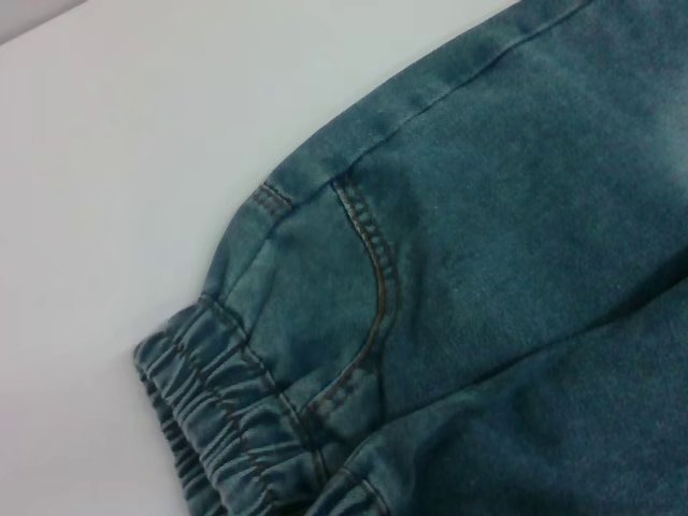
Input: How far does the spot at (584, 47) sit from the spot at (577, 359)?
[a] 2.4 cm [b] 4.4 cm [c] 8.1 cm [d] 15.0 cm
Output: [d] 15.0 cm
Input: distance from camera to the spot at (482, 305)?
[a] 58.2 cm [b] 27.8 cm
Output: [b] 27.8 cm
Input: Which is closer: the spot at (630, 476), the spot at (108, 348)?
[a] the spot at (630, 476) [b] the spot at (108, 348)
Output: [a] the spot at (630, 476)
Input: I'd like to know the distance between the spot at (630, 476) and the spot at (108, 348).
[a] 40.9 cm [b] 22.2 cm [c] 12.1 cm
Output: [b] 22.2 cm
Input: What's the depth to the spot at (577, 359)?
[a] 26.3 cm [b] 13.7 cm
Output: [a] 26.3 cm
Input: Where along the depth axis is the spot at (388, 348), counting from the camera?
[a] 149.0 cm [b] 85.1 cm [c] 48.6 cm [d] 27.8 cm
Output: [d] 27.8 cm
